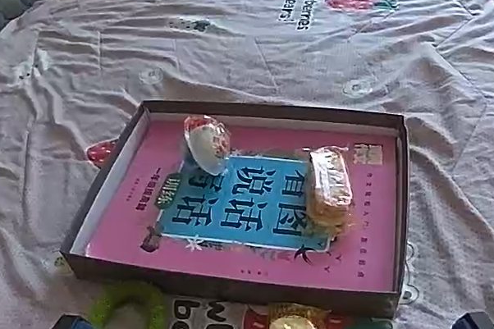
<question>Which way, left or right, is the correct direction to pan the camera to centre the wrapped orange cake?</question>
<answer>right</answer>
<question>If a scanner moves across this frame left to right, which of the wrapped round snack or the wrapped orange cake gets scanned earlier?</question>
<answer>the wrapped round snack</answer>
